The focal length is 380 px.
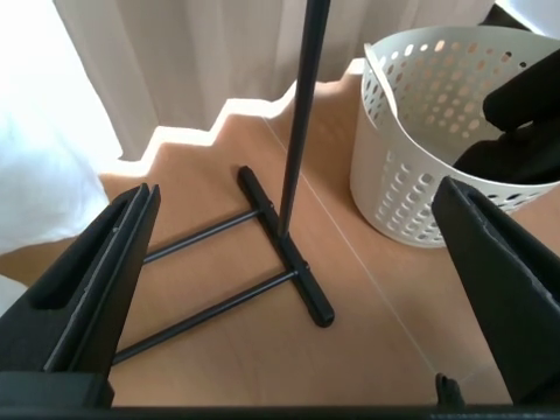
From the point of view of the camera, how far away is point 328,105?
1088 millimetres

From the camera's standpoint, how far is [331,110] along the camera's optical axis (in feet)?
3.543

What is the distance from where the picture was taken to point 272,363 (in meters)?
0.737

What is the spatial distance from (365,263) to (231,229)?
0.311m

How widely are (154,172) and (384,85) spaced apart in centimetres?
60.7

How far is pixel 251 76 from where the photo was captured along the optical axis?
94.5 cm

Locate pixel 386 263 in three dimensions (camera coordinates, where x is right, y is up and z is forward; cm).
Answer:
(23.6, -11.8, 85.6)

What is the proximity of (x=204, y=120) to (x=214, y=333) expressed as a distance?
1.671ft

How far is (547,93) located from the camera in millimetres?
624

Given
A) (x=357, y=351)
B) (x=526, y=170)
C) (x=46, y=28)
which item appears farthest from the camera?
(x=357, y=351)

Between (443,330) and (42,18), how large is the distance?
2.756 ft

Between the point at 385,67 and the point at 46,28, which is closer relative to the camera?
the point at 46,28

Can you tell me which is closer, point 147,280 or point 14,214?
point 14,214

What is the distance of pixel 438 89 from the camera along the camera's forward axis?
2.898 ft

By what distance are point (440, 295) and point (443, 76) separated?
1.579 ft

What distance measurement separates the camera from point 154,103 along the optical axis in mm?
896

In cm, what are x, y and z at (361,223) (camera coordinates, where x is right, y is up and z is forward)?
(18.8, -3.1, 90.2)

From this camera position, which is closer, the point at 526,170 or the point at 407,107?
the point at 526,170

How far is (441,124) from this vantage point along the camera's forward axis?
3.147 feet

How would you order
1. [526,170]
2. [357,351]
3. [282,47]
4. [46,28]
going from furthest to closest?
[282,47] > [357,351] > [526,170] > [46,28]

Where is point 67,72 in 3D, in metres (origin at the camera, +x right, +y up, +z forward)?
(-0.250, 0.161, 0.436)

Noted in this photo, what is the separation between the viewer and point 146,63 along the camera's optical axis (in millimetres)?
795

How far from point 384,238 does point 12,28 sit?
76.5 cm
